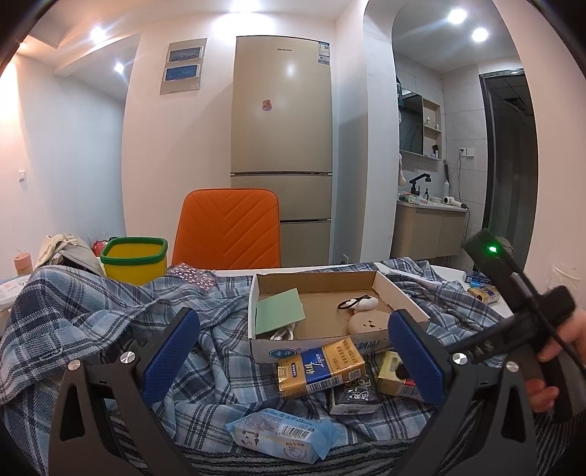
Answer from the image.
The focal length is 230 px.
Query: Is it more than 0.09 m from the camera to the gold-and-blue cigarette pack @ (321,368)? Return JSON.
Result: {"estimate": true}
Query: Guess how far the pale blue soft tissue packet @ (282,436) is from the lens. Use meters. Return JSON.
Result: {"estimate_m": 0.118}
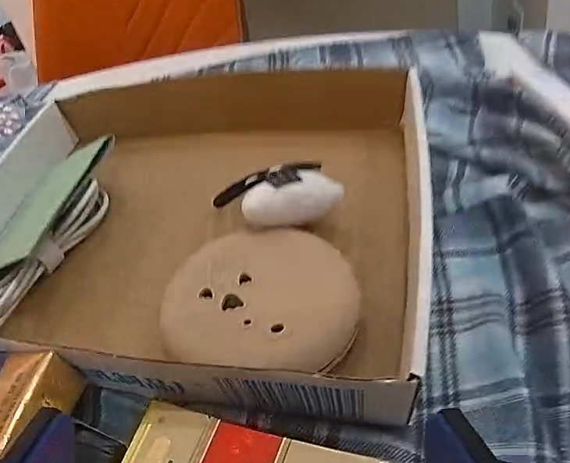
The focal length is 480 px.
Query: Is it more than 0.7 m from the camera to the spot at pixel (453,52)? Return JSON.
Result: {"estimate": false}
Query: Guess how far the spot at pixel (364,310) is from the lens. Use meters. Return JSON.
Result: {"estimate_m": 0.197}
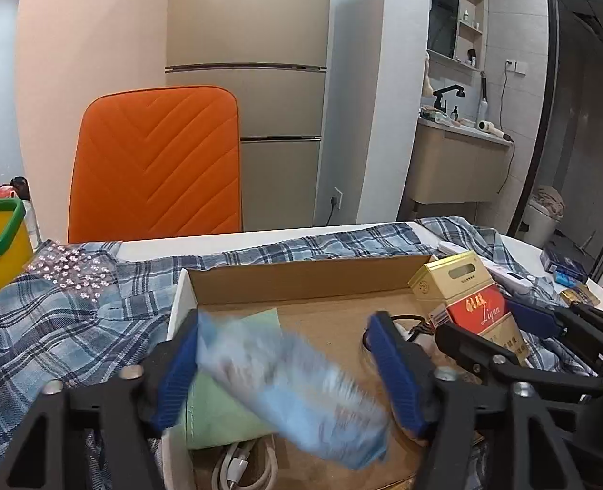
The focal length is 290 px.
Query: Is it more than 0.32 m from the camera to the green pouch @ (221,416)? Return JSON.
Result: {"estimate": false}
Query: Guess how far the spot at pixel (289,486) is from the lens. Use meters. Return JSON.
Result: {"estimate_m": 0.124}
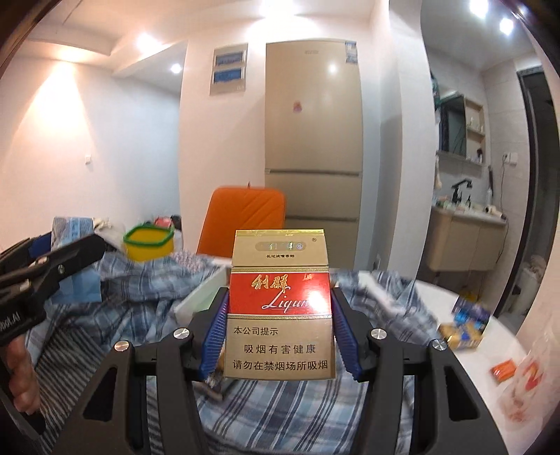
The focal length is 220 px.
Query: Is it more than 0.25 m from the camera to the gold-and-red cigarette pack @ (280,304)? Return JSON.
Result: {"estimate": false}
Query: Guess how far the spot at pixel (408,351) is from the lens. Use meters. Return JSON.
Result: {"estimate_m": 0.065}
